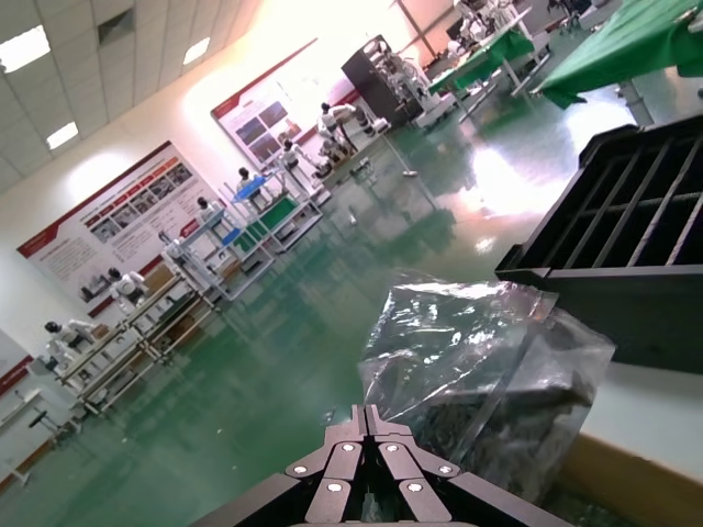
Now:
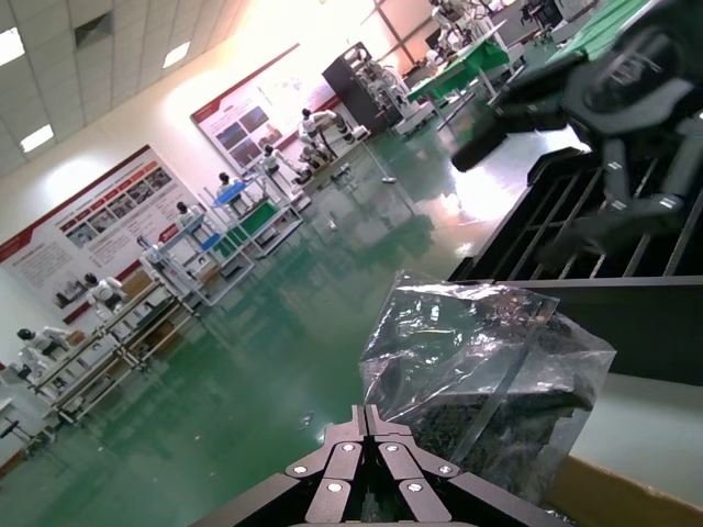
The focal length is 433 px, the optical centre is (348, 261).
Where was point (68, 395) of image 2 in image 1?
[93, 387]
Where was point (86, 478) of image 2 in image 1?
[110, 468]
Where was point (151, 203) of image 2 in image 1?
[172, 199]
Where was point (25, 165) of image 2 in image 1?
[51, 162]
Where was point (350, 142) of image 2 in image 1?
[371, 135]
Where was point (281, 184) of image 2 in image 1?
[301, 179]
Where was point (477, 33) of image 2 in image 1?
[500, 22]
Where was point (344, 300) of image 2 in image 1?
[365, 294]
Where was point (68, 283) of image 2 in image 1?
[93, 278]
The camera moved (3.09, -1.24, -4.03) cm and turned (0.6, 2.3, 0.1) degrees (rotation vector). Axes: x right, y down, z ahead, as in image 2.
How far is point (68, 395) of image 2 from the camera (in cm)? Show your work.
In image 1: (93, 387)
Lens distortion: small
Corrected for the turn = (93, 387) rotated by (-0.6, -2.3, -0.1) degrees = (68, 396)
Parallax in y = 396 - 395 = 1 px, too small to triangulate
Depth ≈ 528.5 cm
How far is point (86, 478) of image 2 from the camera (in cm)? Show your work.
In image 1: (110, 468)
Lens distortion: small
Corrected for the turn = (110, 468) rotated by (-0.6, -2.3, -0.1) degrees = (86, 479)
Parallax in y = 479 - 478 = 1 px, too small to triangulate
Depth ≈ 374.0 cm
